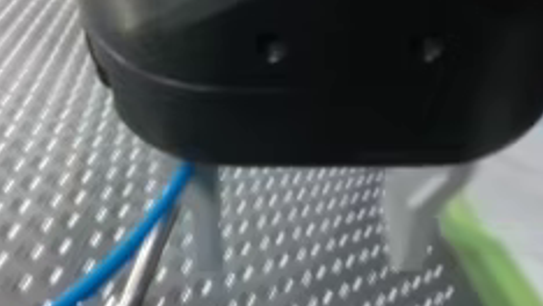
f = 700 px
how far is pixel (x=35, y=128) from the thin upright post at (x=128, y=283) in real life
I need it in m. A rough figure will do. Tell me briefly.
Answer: Just about 0.14 m.
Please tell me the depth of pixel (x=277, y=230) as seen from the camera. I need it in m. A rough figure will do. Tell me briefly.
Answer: About 0.36 m.
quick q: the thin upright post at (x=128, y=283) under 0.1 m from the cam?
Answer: no
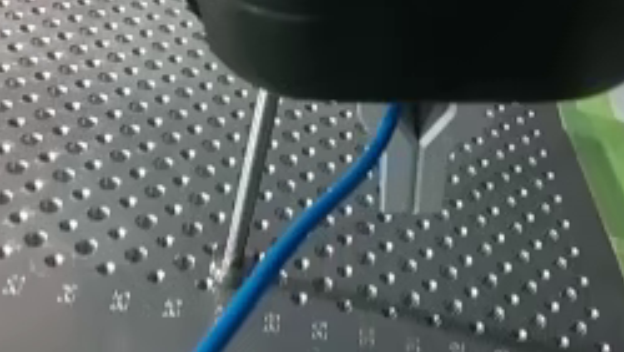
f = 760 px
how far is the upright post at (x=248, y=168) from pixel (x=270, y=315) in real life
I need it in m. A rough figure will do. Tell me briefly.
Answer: Just about 0.07 m.
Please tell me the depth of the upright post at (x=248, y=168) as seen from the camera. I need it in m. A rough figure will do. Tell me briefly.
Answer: About 0.29 m.
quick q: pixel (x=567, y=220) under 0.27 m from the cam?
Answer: no
